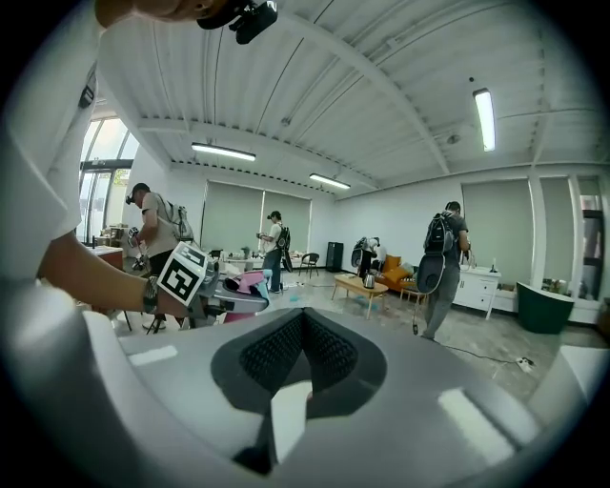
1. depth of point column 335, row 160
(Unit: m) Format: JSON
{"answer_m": 2.91}
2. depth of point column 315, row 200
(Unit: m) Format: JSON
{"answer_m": 4.94}
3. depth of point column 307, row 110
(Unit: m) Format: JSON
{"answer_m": 1.60}
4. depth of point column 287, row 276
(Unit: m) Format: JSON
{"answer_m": 3.81}
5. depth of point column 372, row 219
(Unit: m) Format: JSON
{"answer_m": 4.06}
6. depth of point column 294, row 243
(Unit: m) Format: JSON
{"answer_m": 4.85}
